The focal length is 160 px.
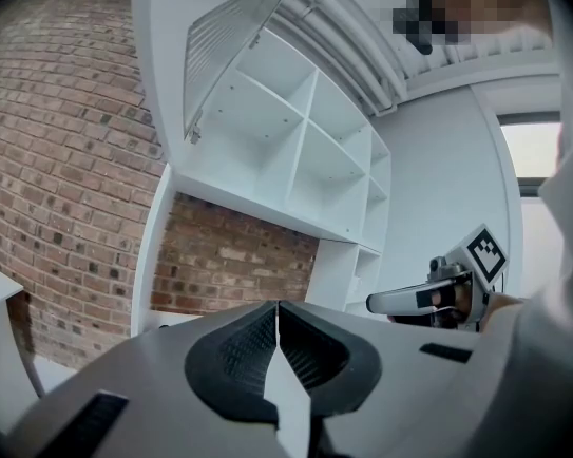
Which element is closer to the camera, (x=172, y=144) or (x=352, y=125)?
(x=172, y=144)

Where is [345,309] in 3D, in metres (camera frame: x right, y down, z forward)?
(0.363, 0.492, 0.892)

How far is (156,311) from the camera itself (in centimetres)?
42.7

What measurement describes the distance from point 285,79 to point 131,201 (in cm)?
80.9

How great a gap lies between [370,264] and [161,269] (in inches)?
39.76

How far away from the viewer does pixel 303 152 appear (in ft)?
2.108

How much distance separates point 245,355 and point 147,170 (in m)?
0.665

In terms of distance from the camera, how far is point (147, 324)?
0.359m

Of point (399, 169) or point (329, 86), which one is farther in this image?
point (399, 169)

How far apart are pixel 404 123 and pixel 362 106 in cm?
47.7

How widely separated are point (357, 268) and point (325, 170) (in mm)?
575

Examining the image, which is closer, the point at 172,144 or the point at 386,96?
the point at 172,144

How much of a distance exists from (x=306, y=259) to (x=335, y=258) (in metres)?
0.216

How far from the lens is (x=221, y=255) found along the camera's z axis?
626 mm

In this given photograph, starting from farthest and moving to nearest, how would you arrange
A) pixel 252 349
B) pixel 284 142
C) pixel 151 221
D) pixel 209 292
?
1. pixel 209 292
2. pixel 284 142
3. pixel 151 221
4. pixel 252 349

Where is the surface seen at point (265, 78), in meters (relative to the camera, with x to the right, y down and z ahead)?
(-0.086, -0.689, 0.557)

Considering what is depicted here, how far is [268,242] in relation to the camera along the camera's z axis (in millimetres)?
759

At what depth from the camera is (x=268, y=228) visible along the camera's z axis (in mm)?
755

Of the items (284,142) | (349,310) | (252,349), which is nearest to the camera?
(252,349)

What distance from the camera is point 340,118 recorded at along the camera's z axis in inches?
28.98

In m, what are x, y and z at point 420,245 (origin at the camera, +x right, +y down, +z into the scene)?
(0.894, 0.113, 0.899)

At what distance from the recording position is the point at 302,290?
0.923m

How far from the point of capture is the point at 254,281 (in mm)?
730
